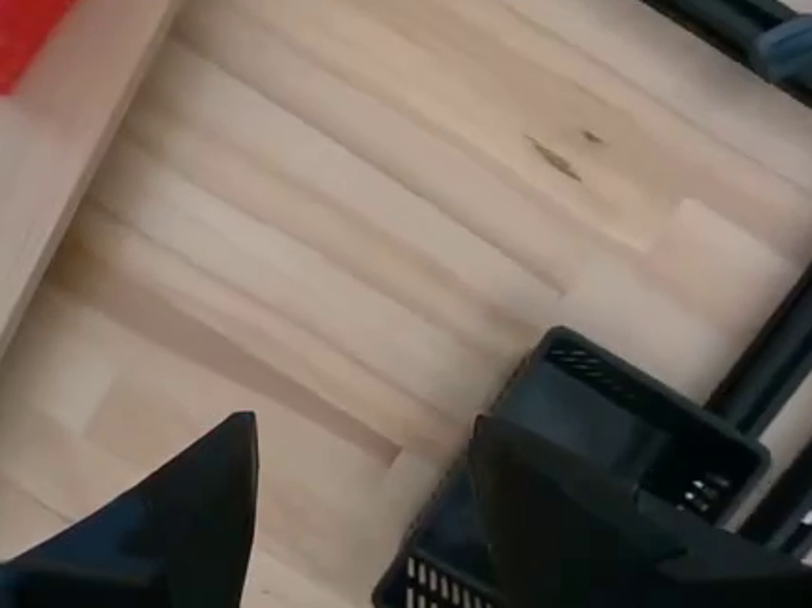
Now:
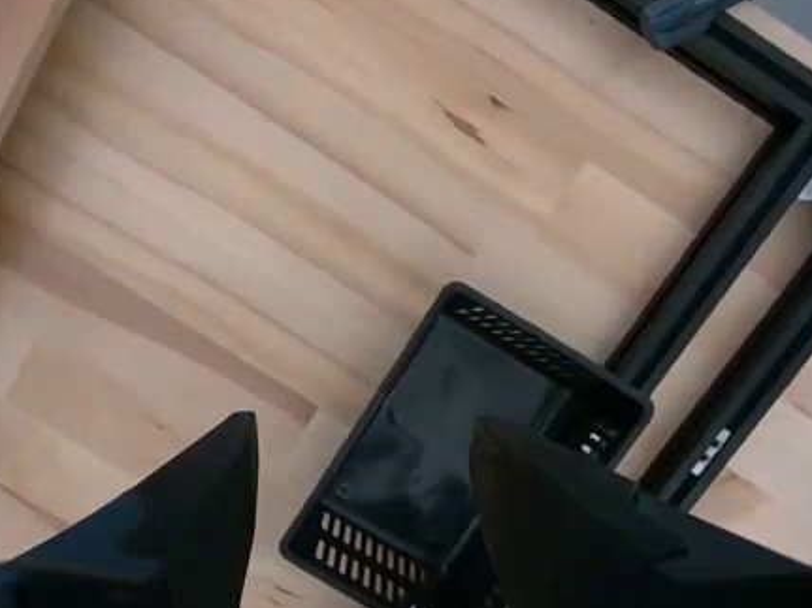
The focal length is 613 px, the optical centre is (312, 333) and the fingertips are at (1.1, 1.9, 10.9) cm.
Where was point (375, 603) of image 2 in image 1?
out of view
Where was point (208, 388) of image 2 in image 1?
[286, 426]
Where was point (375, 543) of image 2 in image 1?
[462, 589]
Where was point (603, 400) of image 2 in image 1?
[706, 444]
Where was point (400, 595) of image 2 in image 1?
out of view
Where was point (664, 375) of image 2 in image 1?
[772, 419]
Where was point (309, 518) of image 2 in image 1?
[401, 567]
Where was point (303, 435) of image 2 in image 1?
[387, 477]
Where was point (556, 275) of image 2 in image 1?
[653, 314]
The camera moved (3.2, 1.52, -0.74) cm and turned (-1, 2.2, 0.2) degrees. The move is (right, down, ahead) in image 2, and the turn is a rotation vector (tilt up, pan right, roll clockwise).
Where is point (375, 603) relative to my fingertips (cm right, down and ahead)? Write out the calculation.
Same point in image 1: out of view, so can't triangulate
Depth ≈ 30.1 cm
Right of the camera = (x − centre x) × depth ÷ focal length = (375 − 312) × 30.1 ÷ 613 = 3.1 cm
Down from the camera = (y − centre y) × depth ÷ focal length = (603 − 333) × 30.1 ÷ 613 = 13.3 cm
Offset = (right, down, depth) − fingertips = (3.1, 13.3, 30.1) − (1.1, 1.9, 10.9) = (2.0, 11.4, 19.2) cm
Between the fingers? no
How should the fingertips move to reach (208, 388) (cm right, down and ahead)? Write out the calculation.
Same point in image 1: (286, 426)
Lens distortion: small
With the camera's turn undone = (286, 426) rotated by (1, -2.2, -0.2) degrees = (263, 415)
Parallax in x = 263 − 208 = 55 px
Pixels from centre = 263 − 312 = -49 px
Depth = (focal length × move right − pixels from centre × move ahead) ÷ parallax = (613 × 3.2 − (-49) × (-0.74)) ÷ 55 = (1961.6 − 36.26) ÷ 55 = 1925.34 ÷ 55 = 35.0 cm
Right of the camera = (x − centre x) × depth ÷ focal length = (208 − 312) × 35.0 ÷ 613 = -5.9 cm
Down from the camera = (y − centre y) × depth ÷ focal length = (388 − 333) × 35.0 ÷ 613 = 3.1 cm
Offset = (right, down, depth) − fingertips = (-5.9, 3.1, 35.0) − (1.1, 1.9, 10.9) = (-7.0, 1.2, 24.1) cm
Between the fingers? no
